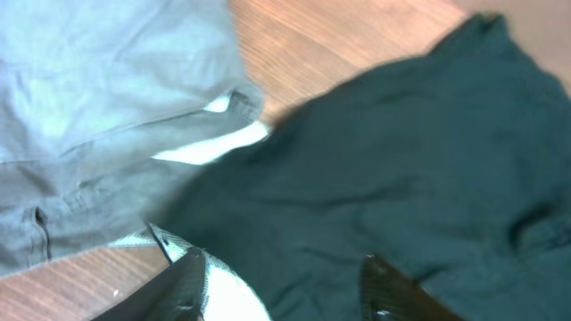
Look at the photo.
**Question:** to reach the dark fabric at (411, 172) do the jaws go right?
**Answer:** Yes.

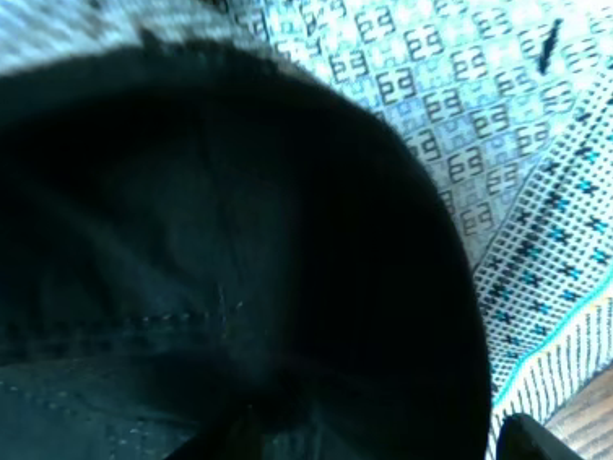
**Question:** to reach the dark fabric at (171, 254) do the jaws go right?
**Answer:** No.

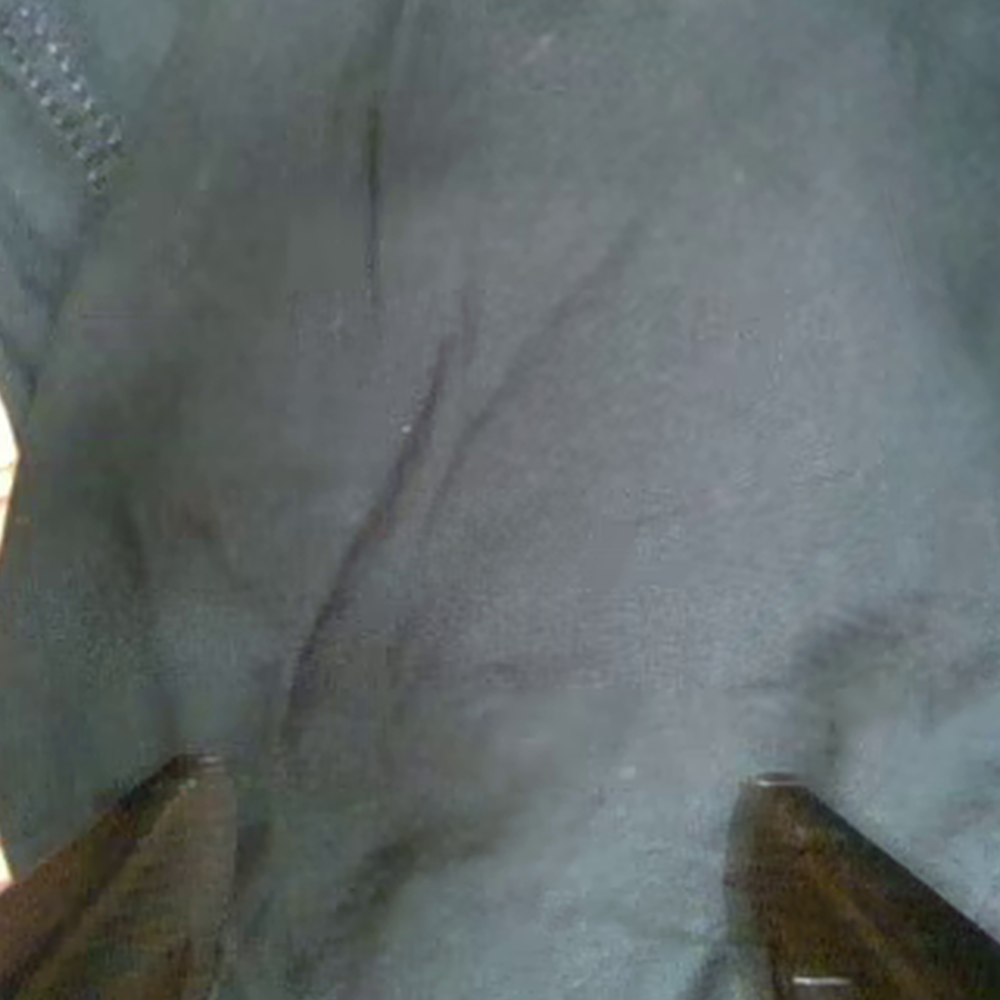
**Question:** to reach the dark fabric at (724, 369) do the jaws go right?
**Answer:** Yes.

